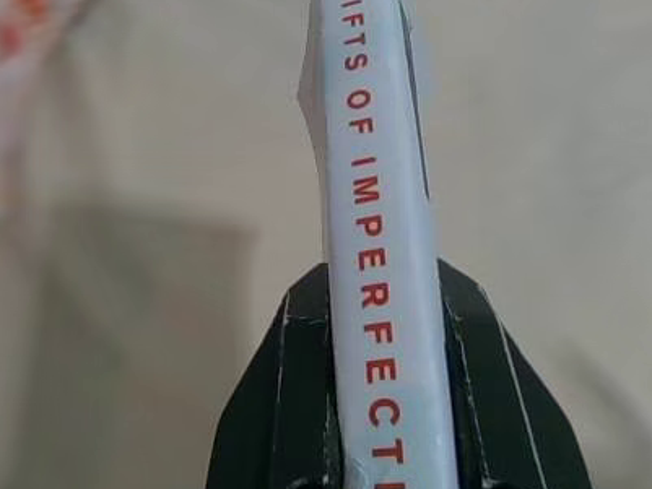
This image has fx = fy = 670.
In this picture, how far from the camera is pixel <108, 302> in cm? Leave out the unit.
35.1
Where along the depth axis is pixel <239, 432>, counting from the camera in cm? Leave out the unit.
7.2
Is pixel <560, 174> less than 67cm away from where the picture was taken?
yes
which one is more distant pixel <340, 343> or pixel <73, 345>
pixel <73, 345>
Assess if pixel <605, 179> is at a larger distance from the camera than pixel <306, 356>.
yes
